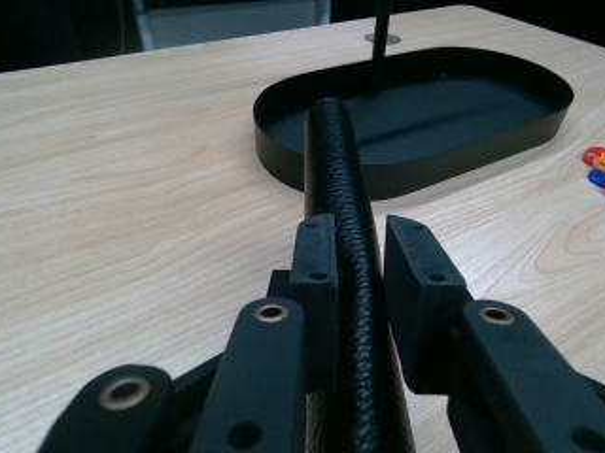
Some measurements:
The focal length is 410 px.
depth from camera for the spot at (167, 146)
~13.0 inches

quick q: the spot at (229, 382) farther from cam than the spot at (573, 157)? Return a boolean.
false

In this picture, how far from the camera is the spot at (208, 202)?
~10.9 inches

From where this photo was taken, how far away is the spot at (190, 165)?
~12.3 inches

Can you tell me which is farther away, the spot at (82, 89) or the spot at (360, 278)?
the spot at (82, 89)

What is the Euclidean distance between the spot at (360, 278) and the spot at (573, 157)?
~12.2 inches

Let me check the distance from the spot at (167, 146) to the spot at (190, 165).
~1.4 inches

